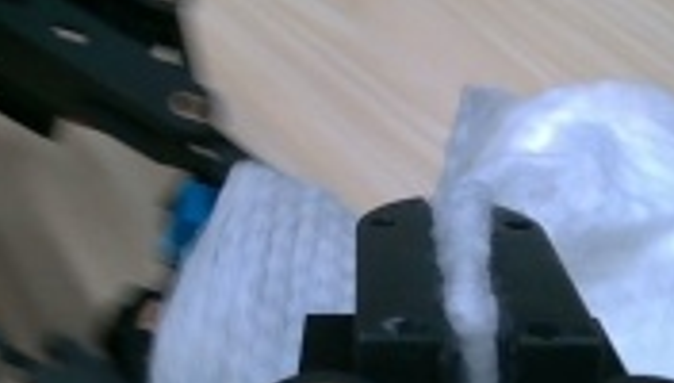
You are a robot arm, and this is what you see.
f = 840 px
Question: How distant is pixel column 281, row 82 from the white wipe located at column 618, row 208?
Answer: Approximately 16.0cm

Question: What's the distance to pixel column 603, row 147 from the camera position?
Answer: Approximately 9.7cm

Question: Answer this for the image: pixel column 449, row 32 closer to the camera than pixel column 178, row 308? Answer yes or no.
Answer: No

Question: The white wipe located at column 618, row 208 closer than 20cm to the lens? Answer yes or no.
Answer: Yes

